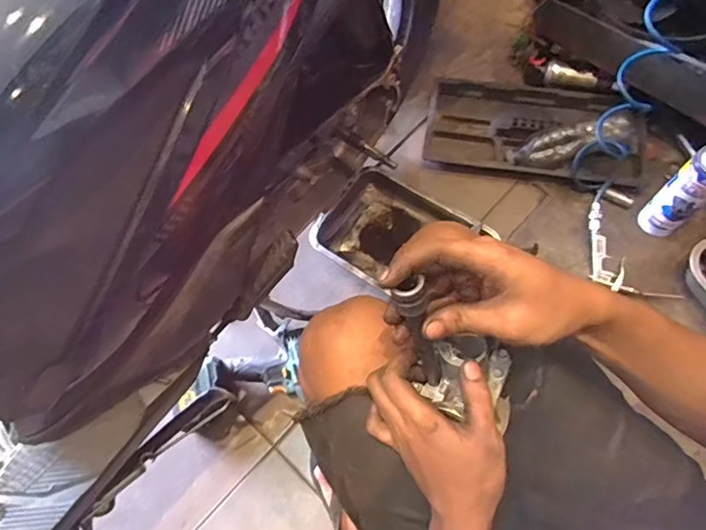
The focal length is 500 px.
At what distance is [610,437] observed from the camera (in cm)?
47.1

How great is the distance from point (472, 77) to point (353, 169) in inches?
21.52

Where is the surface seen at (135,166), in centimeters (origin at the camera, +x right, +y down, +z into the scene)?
(-14.9, -6.7, 34.1)

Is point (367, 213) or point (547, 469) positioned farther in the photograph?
point (367, 213)

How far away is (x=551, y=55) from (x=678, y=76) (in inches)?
10.32

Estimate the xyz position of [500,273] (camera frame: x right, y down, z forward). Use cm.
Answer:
(9.9, 0.6, 33.5)

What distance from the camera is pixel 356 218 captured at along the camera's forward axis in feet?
3.365

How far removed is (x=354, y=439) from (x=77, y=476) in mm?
304

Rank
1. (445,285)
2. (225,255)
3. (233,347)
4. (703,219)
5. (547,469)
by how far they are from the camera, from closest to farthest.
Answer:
1. (445,285)
2. (225,255)
3. (547,469)
4. (233,347)
5. (703,219)

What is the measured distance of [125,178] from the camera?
1.123 feet

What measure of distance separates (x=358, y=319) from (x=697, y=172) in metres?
0.669

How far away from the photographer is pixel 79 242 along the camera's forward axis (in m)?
0.355

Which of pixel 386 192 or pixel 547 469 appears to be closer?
pixel 547 469

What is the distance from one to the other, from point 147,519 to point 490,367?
698mm

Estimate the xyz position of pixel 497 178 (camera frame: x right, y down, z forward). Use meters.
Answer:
(0.302, -0.181, 1.043)

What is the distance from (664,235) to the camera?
0.969 metres

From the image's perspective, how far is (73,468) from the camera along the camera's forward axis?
52.8 cm

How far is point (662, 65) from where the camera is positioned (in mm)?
906

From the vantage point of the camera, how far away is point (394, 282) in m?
0.337

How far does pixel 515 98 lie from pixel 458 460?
94.6cm

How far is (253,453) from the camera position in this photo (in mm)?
871

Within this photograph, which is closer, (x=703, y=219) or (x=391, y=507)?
(x=391, y=507)

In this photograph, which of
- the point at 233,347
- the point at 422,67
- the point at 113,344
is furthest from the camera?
the point at 422,67
